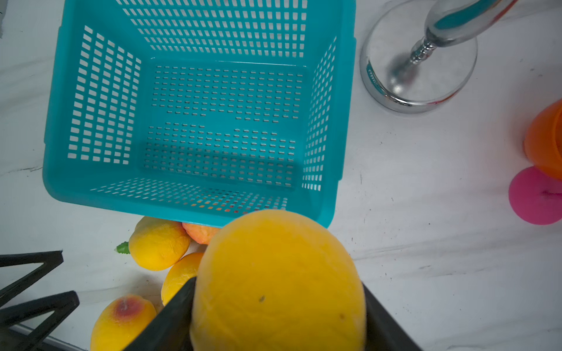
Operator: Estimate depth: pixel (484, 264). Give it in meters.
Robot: 0.274 metres
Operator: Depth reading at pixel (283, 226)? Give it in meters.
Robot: 0.078 metres
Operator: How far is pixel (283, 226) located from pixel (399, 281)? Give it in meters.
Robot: 0.301 metres
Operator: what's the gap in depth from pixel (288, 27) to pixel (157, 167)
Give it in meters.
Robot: 0.079 metres
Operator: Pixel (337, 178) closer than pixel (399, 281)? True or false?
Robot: True
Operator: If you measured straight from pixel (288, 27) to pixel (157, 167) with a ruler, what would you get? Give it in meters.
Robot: 0.285 metres
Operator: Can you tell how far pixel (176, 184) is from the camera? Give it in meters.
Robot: 0.306 metres
